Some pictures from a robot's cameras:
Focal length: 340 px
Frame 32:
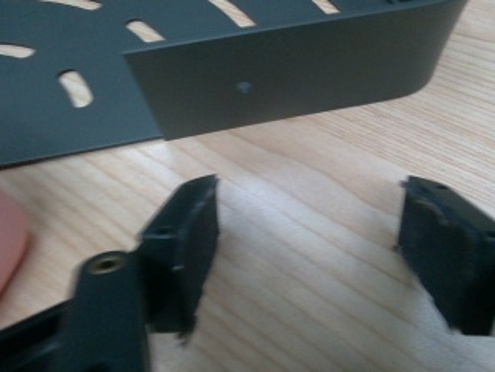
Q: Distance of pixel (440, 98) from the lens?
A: About 130 mm.
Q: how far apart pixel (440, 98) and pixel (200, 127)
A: About 97 mm.
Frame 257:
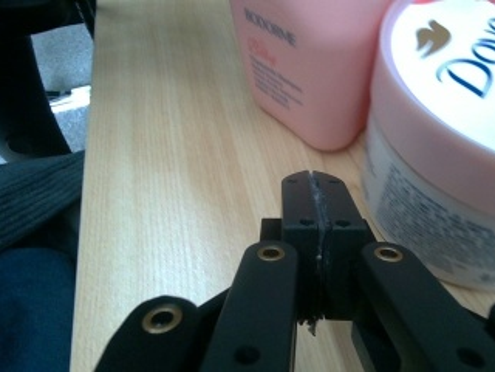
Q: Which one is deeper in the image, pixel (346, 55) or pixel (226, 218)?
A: Pixel (226, 218).
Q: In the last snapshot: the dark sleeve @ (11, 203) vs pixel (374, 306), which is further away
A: The dark sleeve @ (11, 203).
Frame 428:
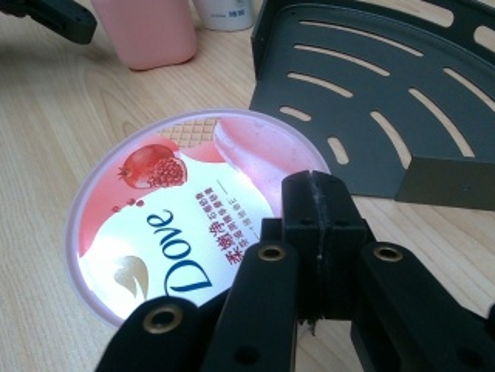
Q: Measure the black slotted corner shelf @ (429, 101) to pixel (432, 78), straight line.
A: About 28 mm.
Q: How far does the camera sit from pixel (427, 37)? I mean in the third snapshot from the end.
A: About 108 mm.
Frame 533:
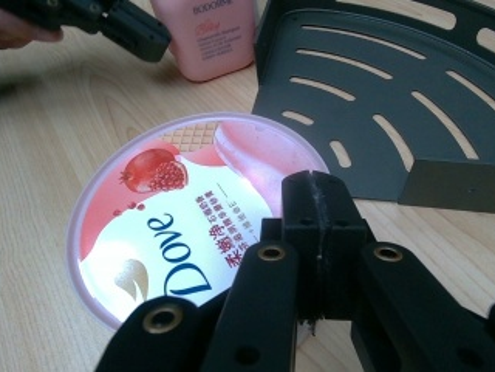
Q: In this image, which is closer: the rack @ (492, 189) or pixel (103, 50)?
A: The rack @ (492, 189).
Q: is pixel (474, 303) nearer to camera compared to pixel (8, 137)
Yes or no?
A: Yes.
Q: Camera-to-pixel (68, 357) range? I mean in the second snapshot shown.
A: About 162 mm.
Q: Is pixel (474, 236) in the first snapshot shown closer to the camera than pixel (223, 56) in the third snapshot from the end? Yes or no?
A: Yes.
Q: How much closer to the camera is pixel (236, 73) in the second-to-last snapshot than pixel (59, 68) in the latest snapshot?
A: 46 mm.
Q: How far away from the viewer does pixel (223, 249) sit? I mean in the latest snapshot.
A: About 110 mm.
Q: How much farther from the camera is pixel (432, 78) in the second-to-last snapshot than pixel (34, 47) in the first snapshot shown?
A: 86 mm.
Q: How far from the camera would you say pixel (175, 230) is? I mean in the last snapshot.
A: About 117 mm.
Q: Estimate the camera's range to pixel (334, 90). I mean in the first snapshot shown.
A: About 122 mm.
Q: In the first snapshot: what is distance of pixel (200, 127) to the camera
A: About 127 mm.
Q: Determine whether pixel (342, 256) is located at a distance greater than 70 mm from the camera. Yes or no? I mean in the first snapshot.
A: Yes.
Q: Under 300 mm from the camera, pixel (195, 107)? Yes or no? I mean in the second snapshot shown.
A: Yes.
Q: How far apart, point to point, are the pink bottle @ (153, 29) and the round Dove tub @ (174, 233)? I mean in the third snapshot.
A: About 210 mm.
